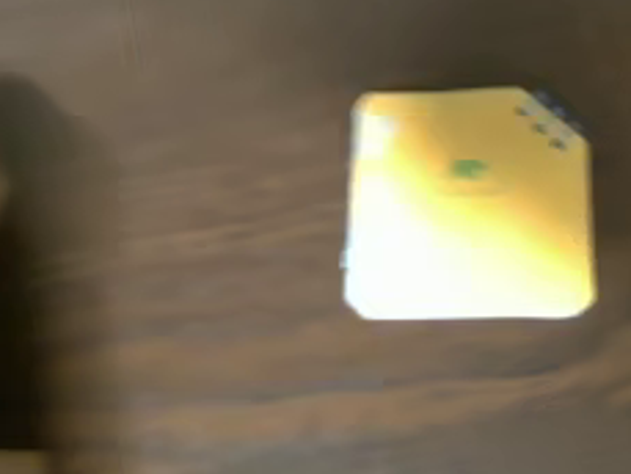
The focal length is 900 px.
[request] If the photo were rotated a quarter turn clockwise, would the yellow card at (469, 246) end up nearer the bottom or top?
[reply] Bottom
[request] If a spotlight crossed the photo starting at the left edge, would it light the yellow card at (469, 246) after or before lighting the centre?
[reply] After
